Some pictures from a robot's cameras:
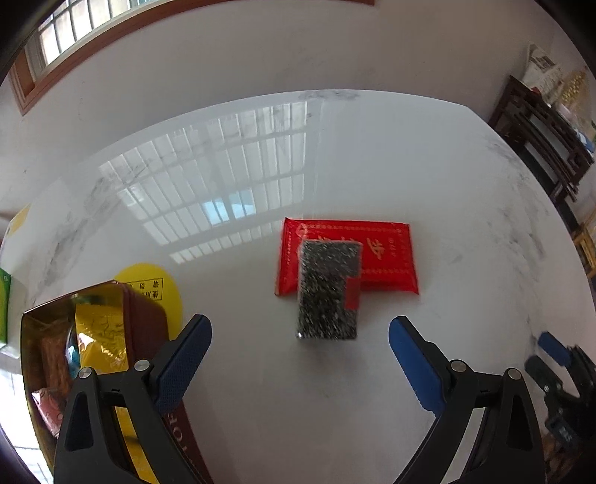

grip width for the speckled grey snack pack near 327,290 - 35 millimetres
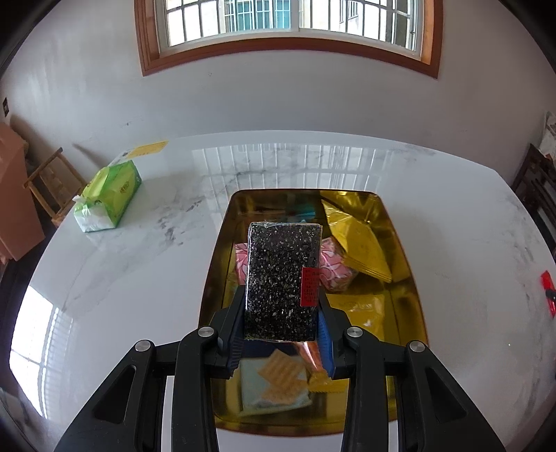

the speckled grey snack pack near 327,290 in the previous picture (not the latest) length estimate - 56 millimetres
